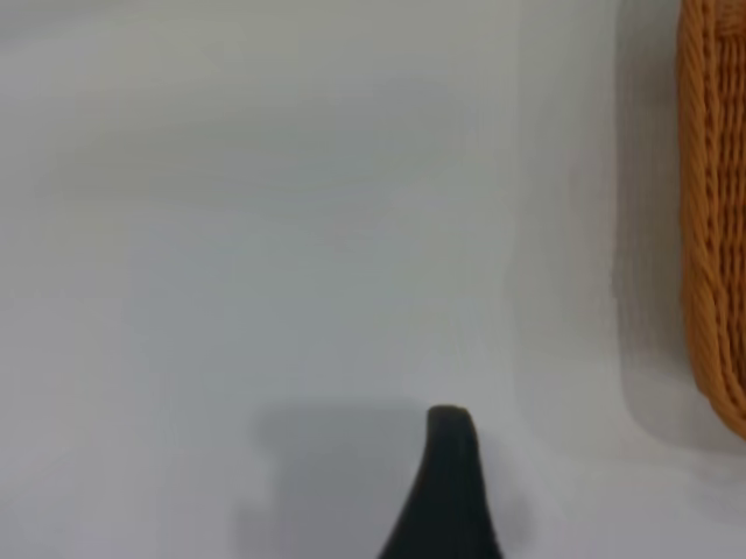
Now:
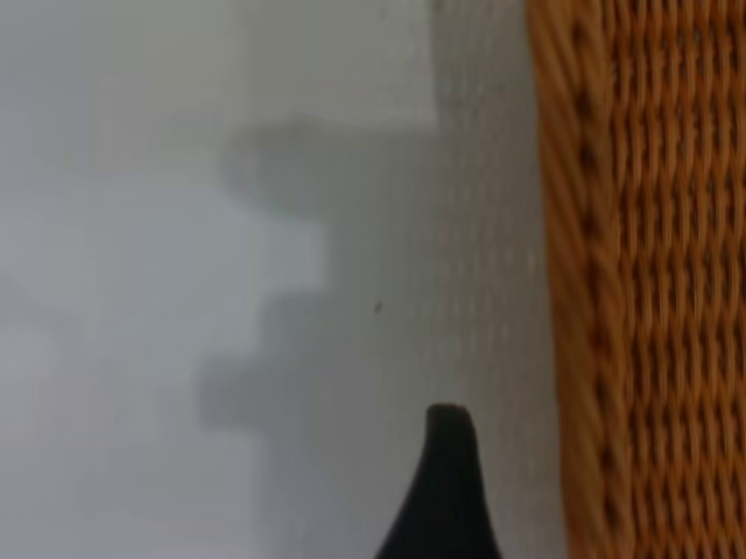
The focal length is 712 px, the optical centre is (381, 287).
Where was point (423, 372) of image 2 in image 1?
[605, 219]
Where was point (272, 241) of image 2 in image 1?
[528, 136]
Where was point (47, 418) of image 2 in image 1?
[386, 206]
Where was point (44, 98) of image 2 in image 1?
[422, 48]
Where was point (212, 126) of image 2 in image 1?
[507, 74]
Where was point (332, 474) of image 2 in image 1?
[542, 267]
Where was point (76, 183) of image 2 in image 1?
[429, 91]
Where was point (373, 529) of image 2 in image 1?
[562, 303]
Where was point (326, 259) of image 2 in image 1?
[557, 150]
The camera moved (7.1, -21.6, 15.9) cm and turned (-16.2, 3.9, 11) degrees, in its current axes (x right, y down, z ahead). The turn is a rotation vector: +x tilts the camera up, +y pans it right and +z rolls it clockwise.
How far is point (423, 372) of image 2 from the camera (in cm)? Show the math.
In image 1: (605, 219)
Lens distortion: small
Corrected for the turn = (605, 219) rotated by (16.2, -3.9, -11) degrees = (530, -32)
Disparity in y = -32 - 372 = -404 px
Pixels from centre = -32 - 287 = -319 px
Depth = (focal length * move down - pixels from centre * move ahead) / disparity = (712 * (-21.6) - (-319) * 15.9) / (-404) = (-15379.2 - (-5072.1)) / (-404) = -10307.1 / (-404) = 25.5 cm
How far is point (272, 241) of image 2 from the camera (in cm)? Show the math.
In image 1: (528, 136)
Lens distortion: small
Corrected for the turn = (528, 136) rotated by (16.2, -3.9, -11) degrees = (437, -115)
Disparity in y = -115 - 241 = -356 px
Pixels from centre = -115 - 287 = -402 px
Depth = (focal length * move down - pixels from centre * move ahead) / disparity = (712 * (-21.6) - (-402) * 15.9) / (-356) = (-15379.2 - (-6391.8)) / (-356) = -8987.4 / (-356) = 25.2 cm
